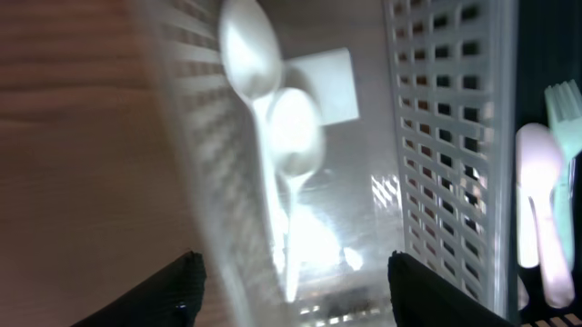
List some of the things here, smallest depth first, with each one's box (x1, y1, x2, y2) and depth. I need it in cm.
white spoon: [219, 0, 284, 252]; 17.9 cm
mint green fork: [545, 81, 582, 271]; 19.4 cm
white spoon: [267, 88, 325, 302]; 19.6 cm
white spoon: [517, 124, 575, 308]; 20.1 cm

